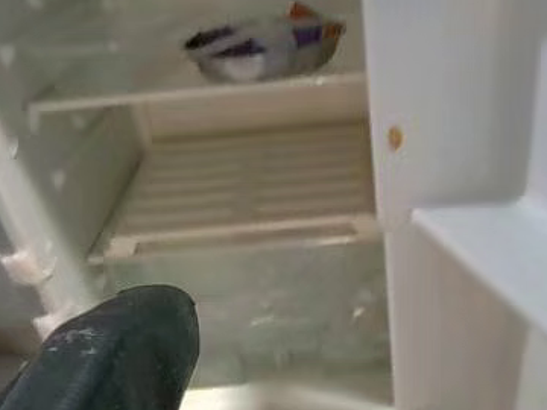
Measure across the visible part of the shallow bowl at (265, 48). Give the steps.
Actual span ≈ 15.7 cm
Edge pixels: (200, 68), (344, 24)
Span in the image = √((344 - 200)² + (68 - 24)²) = 151 px
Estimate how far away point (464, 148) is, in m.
0.419
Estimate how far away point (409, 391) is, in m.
0.561
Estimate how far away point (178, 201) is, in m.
0.738
